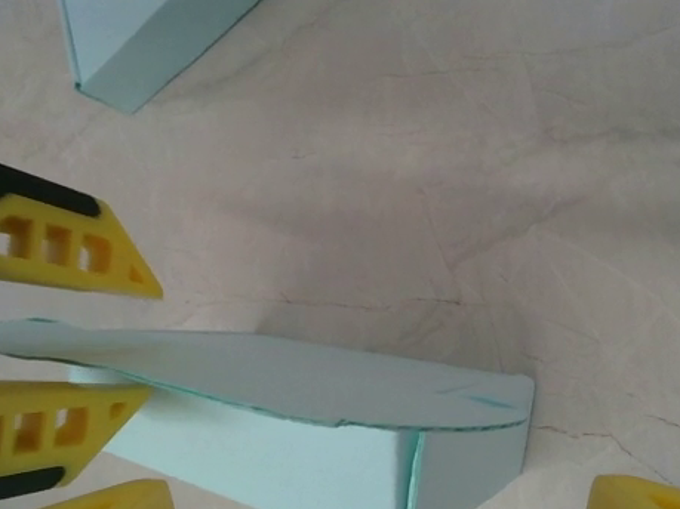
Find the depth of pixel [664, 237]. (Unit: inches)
8.5 in
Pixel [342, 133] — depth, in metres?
0.314 m
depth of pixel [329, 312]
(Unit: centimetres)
29.5 cm
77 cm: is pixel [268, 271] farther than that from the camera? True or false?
False
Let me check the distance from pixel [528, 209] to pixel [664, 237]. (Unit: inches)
2.2 in
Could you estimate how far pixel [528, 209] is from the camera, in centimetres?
24.9 cm
